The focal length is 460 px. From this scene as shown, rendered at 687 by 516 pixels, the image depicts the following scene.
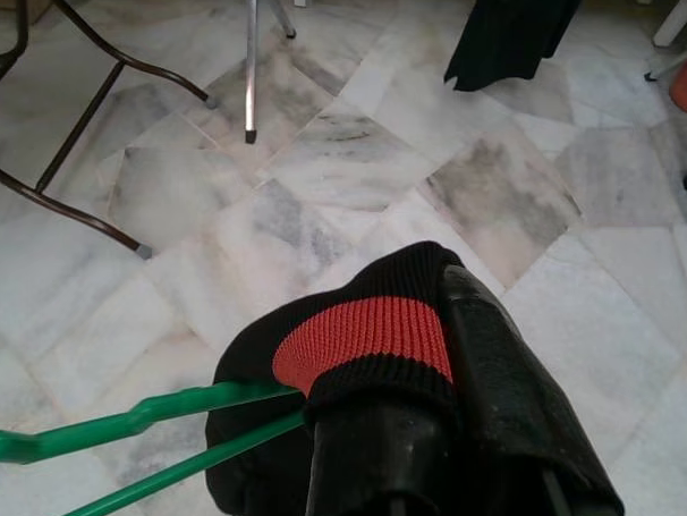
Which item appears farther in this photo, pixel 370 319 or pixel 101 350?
pixel 101 350

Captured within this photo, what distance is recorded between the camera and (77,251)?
0.916 metres

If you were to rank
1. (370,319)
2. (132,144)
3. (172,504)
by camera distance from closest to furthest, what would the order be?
(370,319) → (172,504) → (132,144)

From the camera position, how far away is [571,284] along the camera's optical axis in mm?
895

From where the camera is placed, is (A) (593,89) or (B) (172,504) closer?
(B) (172,504)

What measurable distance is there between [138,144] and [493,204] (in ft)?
2.656

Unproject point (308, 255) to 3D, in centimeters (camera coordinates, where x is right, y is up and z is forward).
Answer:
(-6.8, 0.5, 91.7)

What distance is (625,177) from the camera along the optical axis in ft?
3.348

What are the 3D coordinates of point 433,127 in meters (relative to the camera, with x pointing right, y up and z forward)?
(0.217, 0.313, 1.089)

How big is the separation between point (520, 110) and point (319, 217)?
1.920 ft

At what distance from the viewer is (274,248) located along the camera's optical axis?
92.3 centimetres

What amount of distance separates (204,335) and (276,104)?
59.4 centimetres

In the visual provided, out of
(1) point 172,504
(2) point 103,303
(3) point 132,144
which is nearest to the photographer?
(1) point 172,504

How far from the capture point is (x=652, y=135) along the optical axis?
108.4cm

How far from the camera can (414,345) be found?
2.45 inches

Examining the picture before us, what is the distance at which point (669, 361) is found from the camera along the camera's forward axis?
827mm

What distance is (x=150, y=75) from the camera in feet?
3.792

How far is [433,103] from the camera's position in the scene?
3.700 ft

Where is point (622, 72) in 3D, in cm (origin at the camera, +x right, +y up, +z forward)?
(74.0, 49.2, 119.4)

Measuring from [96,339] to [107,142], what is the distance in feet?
1.560

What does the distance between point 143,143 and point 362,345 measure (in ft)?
3.677

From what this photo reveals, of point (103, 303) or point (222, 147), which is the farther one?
point (222, 147)

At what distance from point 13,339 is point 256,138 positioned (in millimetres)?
630
